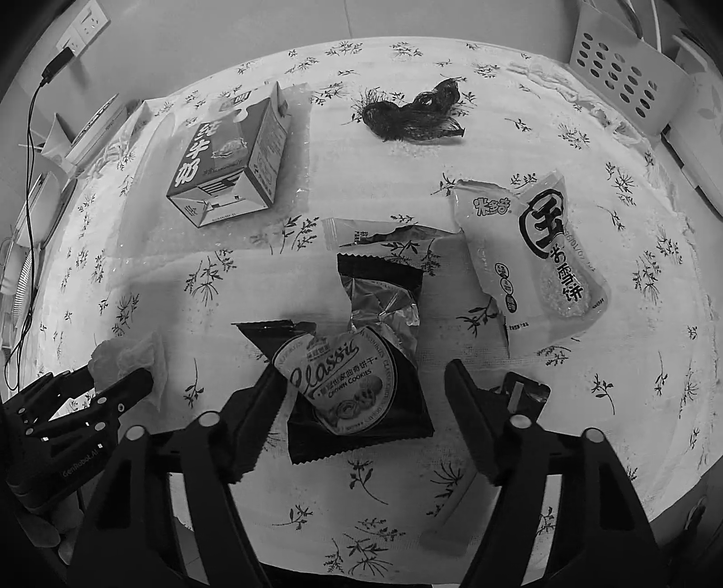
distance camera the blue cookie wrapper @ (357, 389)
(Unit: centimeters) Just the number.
11.4
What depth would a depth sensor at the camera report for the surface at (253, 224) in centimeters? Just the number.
17.2
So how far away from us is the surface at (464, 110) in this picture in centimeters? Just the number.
18.9
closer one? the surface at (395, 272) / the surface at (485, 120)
surface at (395, 272)
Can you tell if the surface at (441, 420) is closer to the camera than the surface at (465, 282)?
yes
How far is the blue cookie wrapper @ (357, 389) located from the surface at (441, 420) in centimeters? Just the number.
4.6
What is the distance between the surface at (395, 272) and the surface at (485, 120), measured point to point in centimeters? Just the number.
16.5
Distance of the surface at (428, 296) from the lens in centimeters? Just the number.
14.4
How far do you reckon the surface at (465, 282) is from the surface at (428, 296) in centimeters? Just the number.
2.2
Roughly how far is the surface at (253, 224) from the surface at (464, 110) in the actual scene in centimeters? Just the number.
19.3
